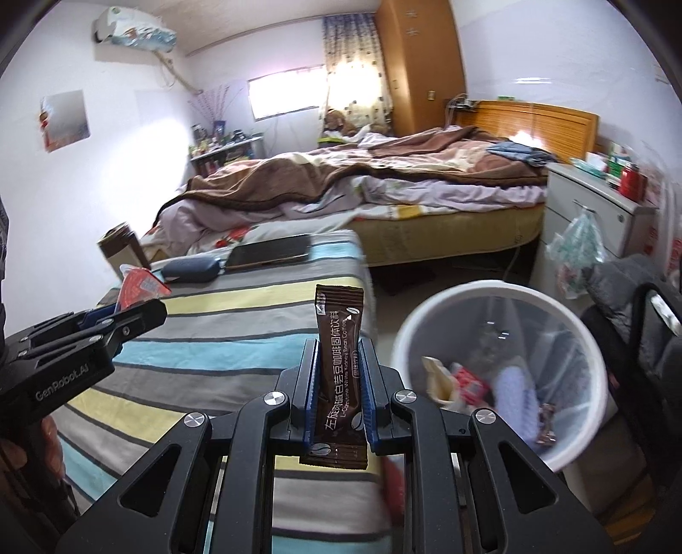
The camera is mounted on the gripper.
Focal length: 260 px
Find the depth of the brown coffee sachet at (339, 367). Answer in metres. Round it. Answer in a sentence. The distance from the camera to the brown coffee sachet at (339, 367) is 0.11 m.
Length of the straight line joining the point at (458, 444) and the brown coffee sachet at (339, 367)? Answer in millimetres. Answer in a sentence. The brown coffee sachet at (339, 367) lies at a distance from the point at (458, 444) of about 61 mm.
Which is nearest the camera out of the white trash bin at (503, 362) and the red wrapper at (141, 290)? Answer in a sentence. Of the white trash bin at (503, 362) and the red wrapper at (141, 290), the shallower in depth is the red wrapper.
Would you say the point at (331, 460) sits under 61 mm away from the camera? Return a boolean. False
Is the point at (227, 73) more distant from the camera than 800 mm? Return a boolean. True
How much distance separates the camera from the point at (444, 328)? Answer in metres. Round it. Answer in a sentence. From the viewpoint of this photo, the point at (444, 328) is 0.29 m away.
